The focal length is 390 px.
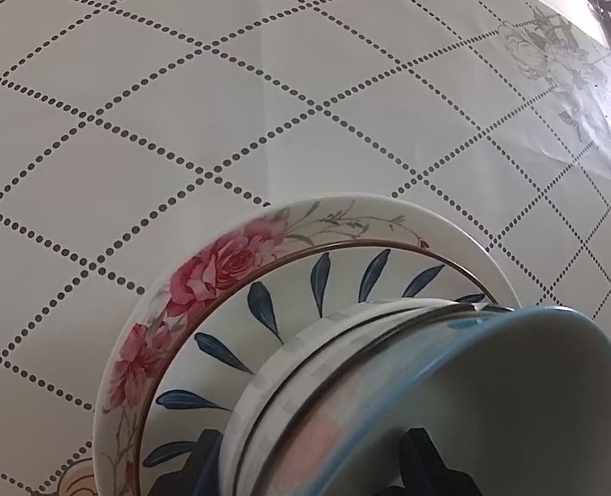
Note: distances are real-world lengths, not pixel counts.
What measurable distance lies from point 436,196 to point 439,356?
0.484 ft

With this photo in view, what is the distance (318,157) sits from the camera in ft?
0.60

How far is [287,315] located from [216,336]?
0.03 m

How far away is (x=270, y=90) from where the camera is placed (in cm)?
17.8

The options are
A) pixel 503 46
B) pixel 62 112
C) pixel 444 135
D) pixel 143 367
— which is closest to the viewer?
pixel 143 367

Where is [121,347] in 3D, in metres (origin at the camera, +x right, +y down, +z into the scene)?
(-0.059, 0.029, 0.112)

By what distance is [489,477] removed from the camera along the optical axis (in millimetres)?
122

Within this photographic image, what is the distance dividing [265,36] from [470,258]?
14.5cm

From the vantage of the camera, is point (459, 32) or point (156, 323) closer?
point (156, 323)

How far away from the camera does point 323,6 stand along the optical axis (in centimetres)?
19.1

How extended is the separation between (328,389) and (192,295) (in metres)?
0.06

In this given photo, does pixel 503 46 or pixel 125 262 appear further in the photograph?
pixel 503 46

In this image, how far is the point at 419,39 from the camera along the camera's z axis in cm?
20.9

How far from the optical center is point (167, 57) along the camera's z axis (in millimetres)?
164

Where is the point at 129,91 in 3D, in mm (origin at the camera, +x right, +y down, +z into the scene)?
(-79, -76, 158)

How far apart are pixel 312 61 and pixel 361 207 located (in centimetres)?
9.5

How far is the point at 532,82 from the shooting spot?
242mm

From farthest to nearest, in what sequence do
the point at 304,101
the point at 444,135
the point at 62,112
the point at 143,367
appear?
the point at 444,135 > the point at 304,101 > the point at 62,112 > the point at 143,367

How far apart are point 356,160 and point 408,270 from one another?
0.07m

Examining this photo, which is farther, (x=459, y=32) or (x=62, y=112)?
(x=459, y=32)

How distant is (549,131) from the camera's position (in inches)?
9.60

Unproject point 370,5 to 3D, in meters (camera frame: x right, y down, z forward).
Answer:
(0.036, -0.148, 0.201)

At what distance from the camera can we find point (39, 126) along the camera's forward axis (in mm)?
144
